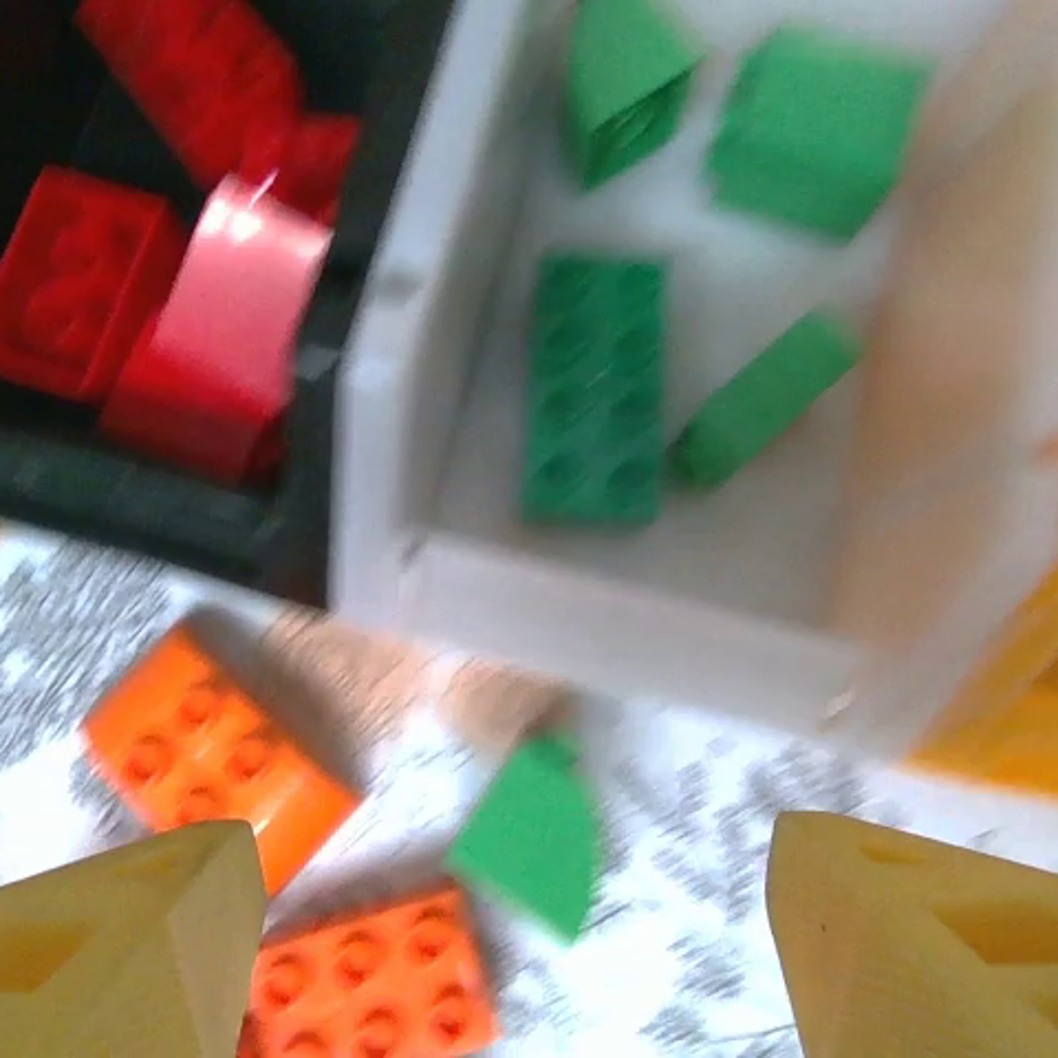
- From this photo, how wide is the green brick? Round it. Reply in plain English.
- Just about 0.03 metres.
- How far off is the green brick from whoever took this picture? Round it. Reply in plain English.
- It's roughly 0.17 metres from the lens.
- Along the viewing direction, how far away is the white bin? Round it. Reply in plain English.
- The camera is 0.17 metres from the white bin.
